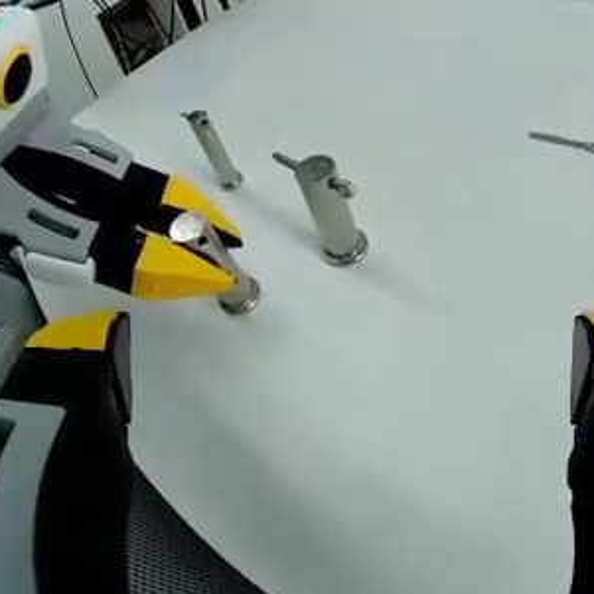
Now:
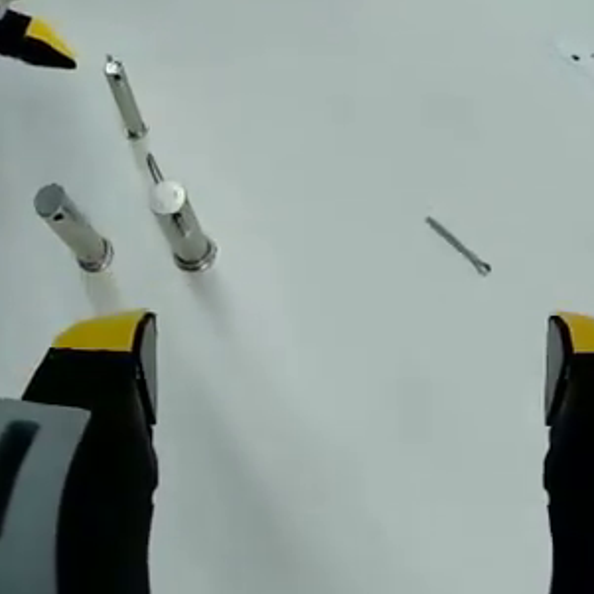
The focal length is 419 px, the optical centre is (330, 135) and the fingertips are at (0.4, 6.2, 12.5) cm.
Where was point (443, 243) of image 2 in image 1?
[553, 146]
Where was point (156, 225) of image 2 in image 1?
[296, 242]
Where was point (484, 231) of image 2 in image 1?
[580, 124]
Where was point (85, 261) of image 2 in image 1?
[231, 303]
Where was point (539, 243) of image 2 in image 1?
out of view
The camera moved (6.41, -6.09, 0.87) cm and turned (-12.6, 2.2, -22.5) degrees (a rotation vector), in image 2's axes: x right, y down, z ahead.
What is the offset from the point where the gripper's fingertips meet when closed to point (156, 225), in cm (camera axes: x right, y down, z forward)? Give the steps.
Same point in image 1: (296, 242)
Lens distortion: too large to triangulate
Depth by eye ≈ 24.0 cm
Right of the camera ≈ -10.8 cm
Down from the camera ≈ 5.6 cm
From the fingertips = (right, down, depth) - fingertips = (-10.8, 5.6, 24.0) - (0.4, 6.2, 12.5) = (-11.2, -0.6, 11.5) cm
Between the fingers? no
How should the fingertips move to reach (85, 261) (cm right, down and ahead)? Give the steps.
Same point in image 1: (231, 303)
Lens distortion: too large to triangulate
Depth by eye ≈ 21.1 cm
Right of the camera ≈ -14.6 cm
Down from the camera ≈ 7.5 cm
From the fingertips = (right, down, depth) - fingertips = (-14.6, 7.5, 21.1) - (0.4, 6.2, 12.5) = (-15.0, 1.3, 8.6) cm
Between the fingers? no
